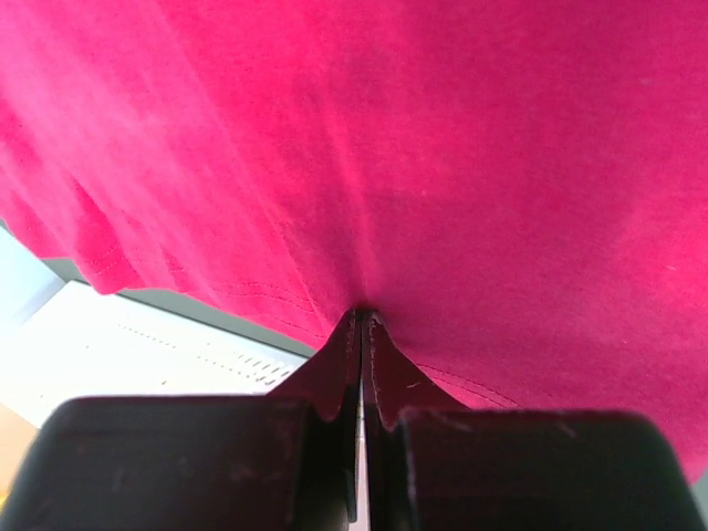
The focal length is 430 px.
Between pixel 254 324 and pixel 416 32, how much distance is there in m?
0.174

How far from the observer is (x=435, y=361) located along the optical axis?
0.138 meters

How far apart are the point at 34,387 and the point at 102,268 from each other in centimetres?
12.0

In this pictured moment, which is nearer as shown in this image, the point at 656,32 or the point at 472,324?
the point at 656,32

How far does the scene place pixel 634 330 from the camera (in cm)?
9.2

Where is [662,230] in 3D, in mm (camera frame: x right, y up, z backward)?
(52, 6, -74)

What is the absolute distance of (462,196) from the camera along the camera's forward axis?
9.0 cm

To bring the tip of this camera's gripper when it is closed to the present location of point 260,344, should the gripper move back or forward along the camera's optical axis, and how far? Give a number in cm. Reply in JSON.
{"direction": "forward", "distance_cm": 8.2}

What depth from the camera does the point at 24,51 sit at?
127 mm

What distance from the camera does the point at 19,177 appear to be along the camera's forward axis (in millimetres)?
183

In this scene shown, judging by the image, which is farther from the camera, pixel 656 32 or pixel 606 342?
pixel 606 342

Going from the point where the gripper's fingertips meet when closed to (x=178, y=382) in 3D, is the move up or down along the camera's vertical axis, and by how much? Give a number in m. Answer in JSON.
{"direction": "down", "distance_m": 0.043}

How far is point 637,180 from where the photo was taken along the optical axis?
7.0 centimetres

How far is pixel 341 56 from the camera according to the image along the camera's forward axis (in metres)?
0.079

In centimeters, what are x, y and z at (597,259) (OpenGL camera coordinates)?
(4.7, 0.1, -8.5)

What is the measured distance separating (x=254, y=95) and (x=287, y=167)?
19 mm

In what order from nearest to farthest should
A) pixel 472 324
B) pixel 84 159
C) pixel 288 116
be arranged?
pixel 288 116
pixel 472 324
pixel 84 159

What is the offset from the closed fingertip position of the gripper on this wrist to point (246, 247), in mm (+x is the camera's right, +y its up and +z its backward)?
(-41, 26, -3)

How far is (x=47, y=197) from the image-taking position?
0.619ft

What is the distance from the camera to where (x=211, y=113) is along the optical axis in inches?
4.26

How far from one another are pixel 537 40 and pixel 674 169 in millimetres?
29

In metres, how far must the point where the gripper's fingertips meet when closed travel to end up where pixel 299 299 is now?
0.027

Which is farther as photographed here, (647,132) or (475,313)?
(475,313)

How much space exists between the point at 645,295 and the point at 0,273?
1.350 feet

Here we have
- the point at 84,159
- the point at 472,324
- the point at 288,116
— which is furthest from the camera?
the point at 84,159

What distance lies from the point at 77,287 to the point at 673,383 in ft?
1.215

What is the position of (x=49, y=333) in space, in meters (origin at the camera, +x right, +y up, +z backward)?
(-0.218, -0.047, -0.300)
